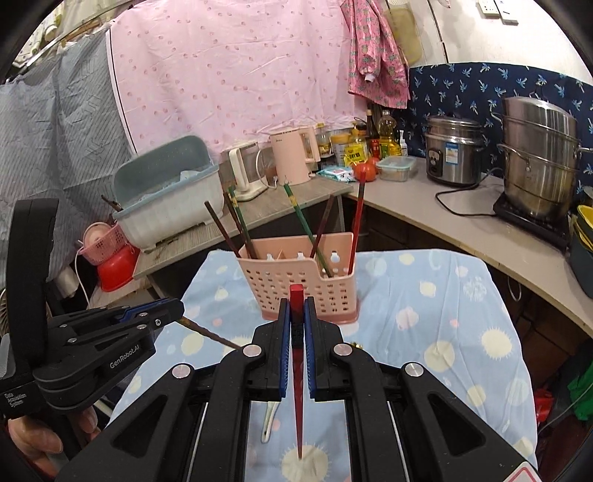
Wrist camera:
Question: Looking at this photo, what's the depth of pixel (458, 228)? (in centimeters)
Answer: 49.6 centimeters

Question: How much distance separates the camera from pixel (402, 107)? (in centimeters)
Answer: 93.4 centimeters

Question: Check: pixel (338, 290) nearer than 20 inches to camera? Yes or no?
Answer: yes

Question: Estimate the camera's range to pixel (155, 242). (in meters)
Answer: 0.694 meters

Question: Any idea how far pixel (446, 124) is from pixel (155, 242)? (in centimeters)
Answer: 110.6 centimeters

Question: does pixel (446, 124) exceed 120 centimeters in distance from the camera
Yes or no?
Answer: no

